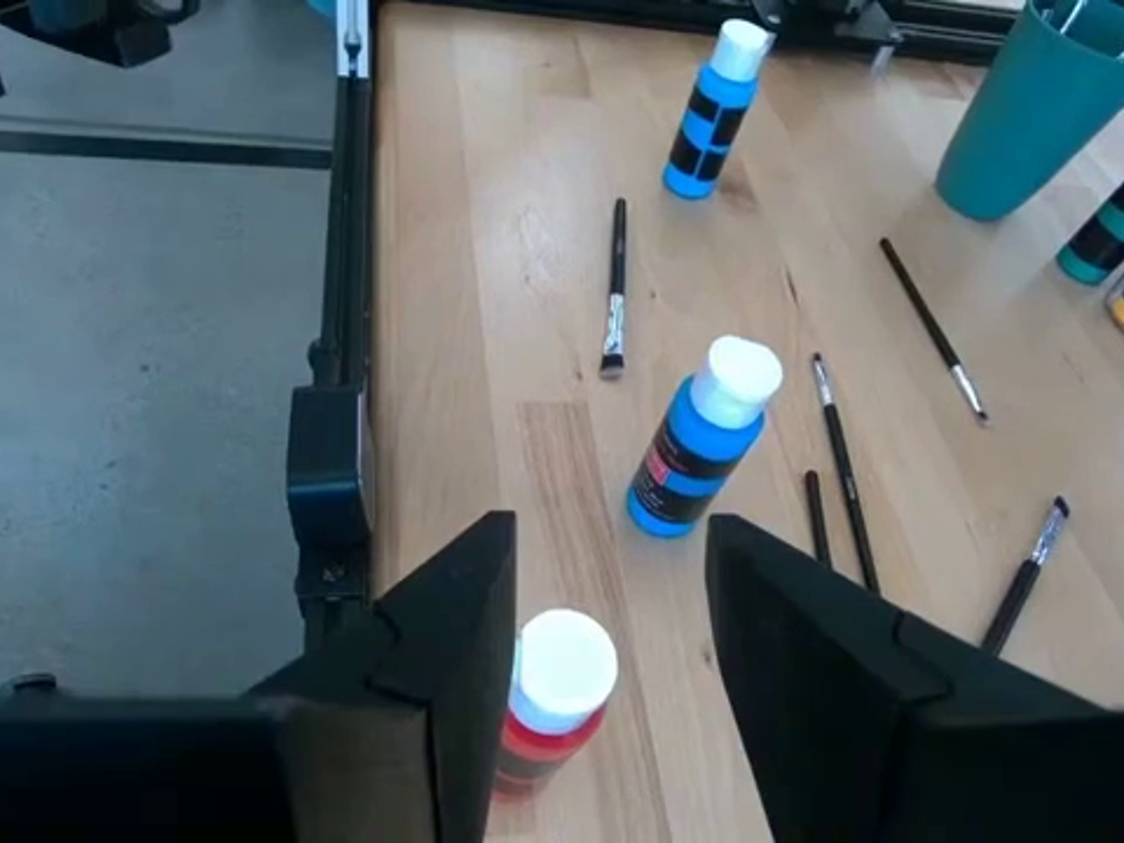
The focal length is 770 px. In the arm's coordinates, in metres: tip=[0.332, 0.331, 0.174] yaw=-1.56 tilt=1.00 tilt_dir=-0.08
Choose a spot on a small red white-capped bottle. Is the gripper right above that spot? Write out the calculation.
Small red white-capped bottle: at (565, 668)
Going straight down, the gripper lands at: (540, 727)
Offset right in the image ≈ 0.005 m
Offset up in the image ≈ 0.011 m
Image right, in the arm's axes = (cos(yaw), sin(yaw)) = (cos(-1.56), sin(-1.56)) = (0.011, -1.000)
Image up, in the arm's axes = (-sin(yaw), cos(yaw)) = (1.000, 0.011)
Move = offset right × image right + offset up × image up = 0.005 × (0.011, -1.000) + 0.011 × (1.000, 0.011) = (0.011, -0.005) m
Target = tip + move = (0.332, 0.331) + (0.011, -0.005) = (0.343, 0.326) m
Distance to move = √(0.011² + (-0.005)²) = 0.012 m
Lined up (within 0.02 m)? 0.012 < 0.02, so yes
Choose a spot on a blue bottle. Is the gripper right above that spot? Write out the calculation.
Blue bottle: at (706, 436)
Going straight down, the gripper lands at: (540, 727)
Offset right in the image ≈ 0.062 m
Offset up in the image ≈ 0.107 m
Image right, in the arm's axes = (cos(yaw), sin(yaw)) = (cos(-1.56), sin(-1.56)) = (0.011, -1.000)
Image up, in the arm's axes = (-sin(yaw), cos(yaw)) = (1.000, 0.011)
Move = offset right × image right + offset up × image up = 0.062 × (0.011, -1.000) + 0.107 × (1.000, 0.011) = (0.108, -0.061) m
Target = tip + move = (0.332, 0.331) + (0.108, -0.061) = (0.440, 0.270) m
Distance to move = √(0.108² + (-0.061)²) = 0.124 m
Lined up (within 0.02 m)? 0.124 ≥ 0.02, so no
